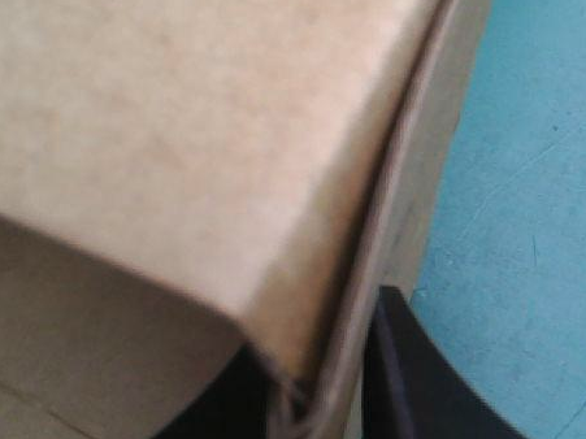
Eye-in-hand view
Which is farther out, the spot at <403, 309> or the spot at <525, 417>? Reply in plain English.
The spot at <525, 417> lies farther out.
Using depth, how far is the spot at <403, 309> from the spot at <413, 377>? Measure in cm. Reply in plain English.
Roughly 2.1cm in a straight line.
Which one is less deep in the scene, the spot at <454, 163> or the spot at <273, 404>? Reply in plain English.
The spot at <273, 404>, I think.
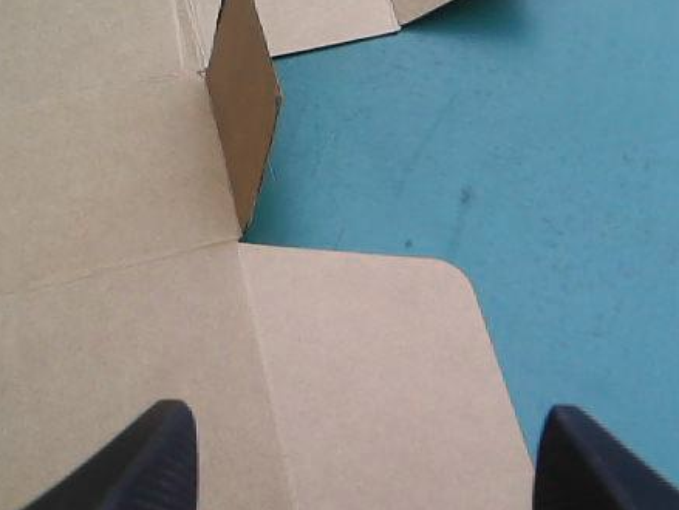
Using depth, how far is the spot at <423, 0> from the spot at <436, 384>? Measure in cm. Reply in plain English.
Roughly 20.1cm in a straight line.
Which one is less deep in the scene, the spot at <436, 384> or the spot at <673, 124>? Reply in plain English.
The spot at <436, 384>, I think.
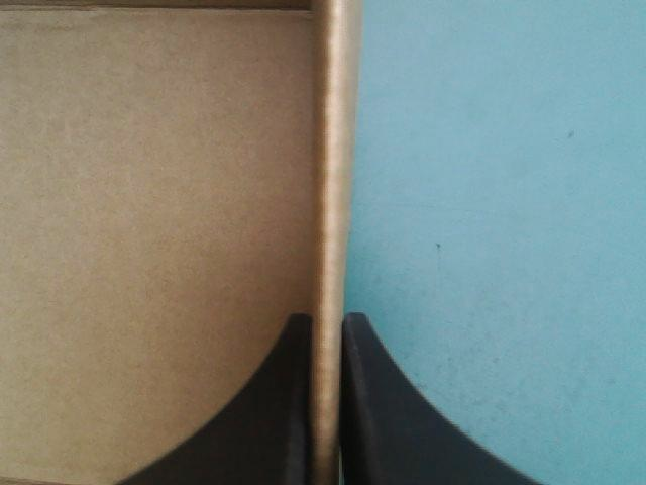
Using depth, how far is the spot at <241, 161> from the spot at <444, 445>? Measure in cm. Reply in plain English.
Roughly 10.7cm in a straight line.
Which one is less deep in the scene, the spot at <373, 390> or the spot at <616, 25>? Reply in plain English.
The spot at <373, 390>, I think.
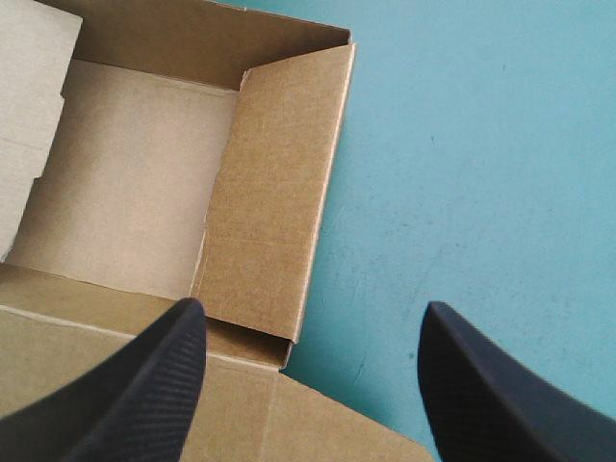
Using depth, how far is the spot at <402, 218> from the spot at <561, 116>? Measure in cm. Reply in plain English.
Roughly 15.7cm in a straight line.
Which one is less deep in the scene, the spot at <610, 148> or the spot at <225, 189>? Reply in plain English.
The spot at <225, 189>, I think.
